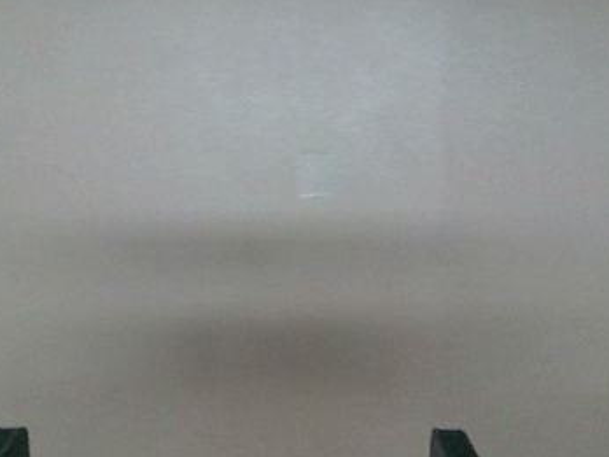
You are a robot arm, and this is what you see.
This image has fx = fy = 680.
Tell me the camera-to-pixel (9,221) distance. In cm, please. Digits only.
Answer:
49.5
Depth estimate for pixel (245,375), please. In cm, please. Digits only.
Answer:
51.1
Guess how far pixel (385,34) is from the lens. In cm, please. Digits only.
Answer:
47.9
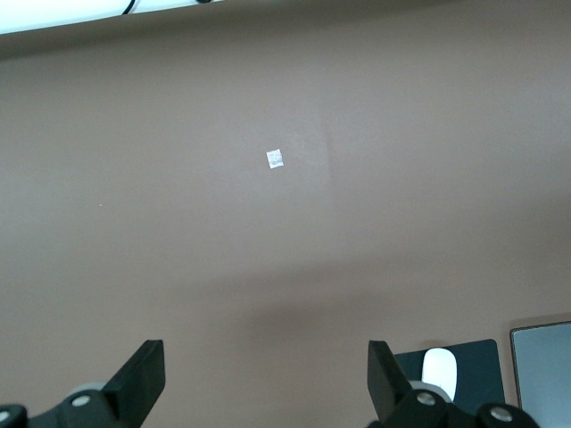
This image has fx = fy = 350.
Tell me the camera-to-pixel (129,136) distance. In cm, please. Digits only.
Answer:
61.0
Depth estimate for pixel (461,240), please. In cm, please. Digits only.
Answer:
60.4
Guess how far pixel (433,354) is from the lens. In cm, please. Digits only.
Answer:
60.5
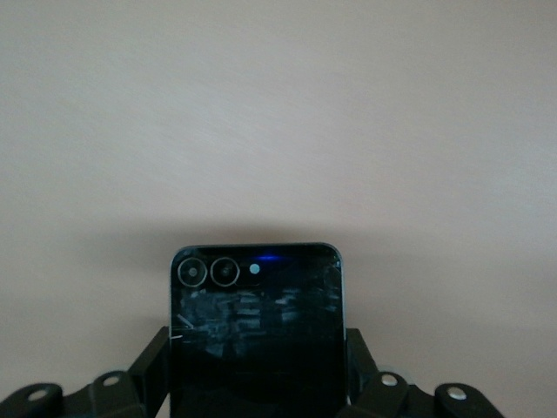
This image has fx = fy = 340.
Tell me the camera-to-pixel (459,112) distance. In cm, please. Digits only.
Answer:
21.8
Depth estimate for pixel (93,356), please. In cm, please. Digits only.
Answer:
21.0
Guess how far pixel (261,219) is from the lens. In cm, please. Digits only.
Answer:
21.3
